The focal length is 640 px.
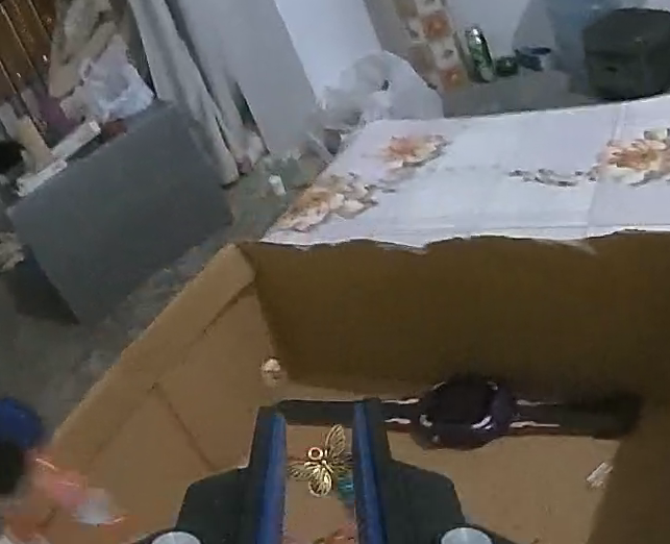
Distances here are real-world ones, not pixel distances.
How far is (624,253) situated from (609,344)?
5.7 centimetres

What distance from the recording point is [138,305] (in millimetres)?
1672

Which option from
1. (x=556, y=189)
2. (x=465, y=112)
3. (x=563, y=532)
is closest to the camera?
(x=563, y=532)

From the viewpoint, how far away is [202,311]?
380mm

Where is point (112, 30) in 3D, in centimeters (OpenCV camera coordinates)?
(-73.5, -80.3, 192.9)

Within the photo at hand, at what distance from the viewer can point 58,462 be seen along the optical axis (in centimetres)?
29.8

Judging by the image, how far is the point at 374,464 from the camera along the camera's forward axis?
0.099m

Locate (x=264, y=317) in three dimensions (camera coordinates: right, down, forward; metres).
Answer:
(-0.047, 0.030, 0.426)

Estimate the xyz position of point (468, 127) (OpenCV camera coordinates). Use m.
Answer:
(0.154, -0.166, 0.716)

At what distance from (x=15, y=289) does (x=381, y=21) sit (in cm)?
164.7

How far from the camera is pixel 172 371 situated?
0.362 metres

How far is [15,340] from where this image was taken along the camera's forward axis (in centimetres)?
180.8

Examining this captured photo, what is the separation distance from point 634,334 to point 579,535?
102 mm

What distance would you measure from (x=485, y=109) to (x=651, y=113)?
137.4 centimetres

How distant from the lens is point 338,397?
417 millimetres

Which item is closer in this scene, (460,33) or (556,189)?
(556,189)

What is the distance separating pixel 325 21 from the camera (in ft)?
6.549

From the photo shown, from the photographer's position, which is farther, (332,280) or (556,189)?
(556,189)

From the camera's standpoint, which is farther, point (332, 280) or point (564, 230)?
point (564, 230)

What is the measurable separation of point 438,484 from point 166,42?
2.002 meters

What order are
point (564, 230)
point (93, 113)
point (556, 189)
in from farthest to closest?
point (93, 113) → point (556, 189) → point (564, 230)

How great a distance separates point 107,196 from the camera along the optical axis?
1627mm

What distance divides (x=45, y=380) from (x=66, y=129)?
0.753 m
